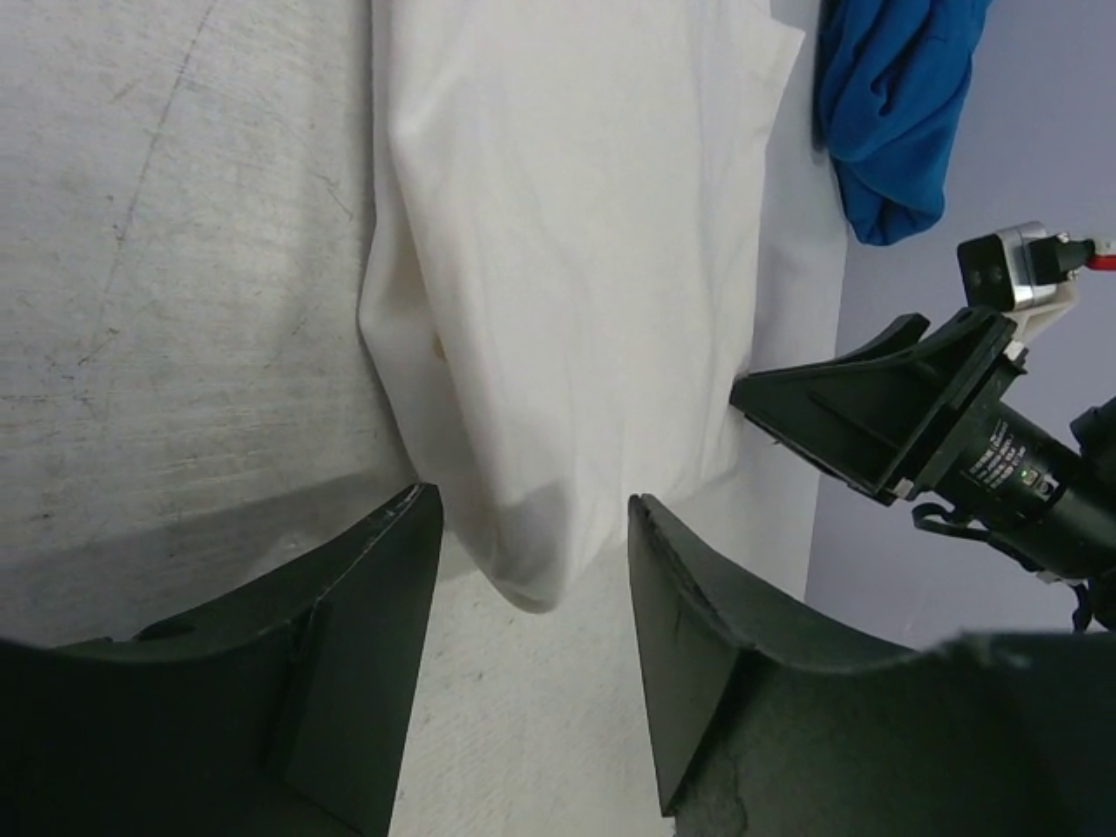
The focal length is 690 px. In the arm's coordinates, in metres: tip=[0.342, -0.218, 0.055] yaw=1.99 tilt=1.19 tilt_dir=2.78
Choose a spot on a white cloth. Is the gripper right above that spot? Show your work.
White cloth: pixel (560, 297)
Going straight down, the gripper lands at: (506, 500)
Offset right in the image: about 0.040 m
Offset up in the image: about 0.046 m
Image right, in the arm's axes = (cos(yaw), sin(yaw)) = (cos(1.99), sin(1.99)) = (-0.407, 0.913)
Image up, in the arm's axes = (-sin(yaw), cos(yaw)) = (-0.913, -0.407)
Move = offset right * image right + offset up * image up = 0.040 * (-0.407, 0.913) + 0.046 * (-0.913, -0.407) = (-0.058, 0.018) m
New position = tip + move = (0.342, -0.218) + (-0.058, 0.018) = (0.284, -0.200) m
Length of the move = sqrt((-0.058)^2 + 0.018^2) = 0.061 m
Lined up (within 0.02 m)? 0.061 >= 0.02, so no
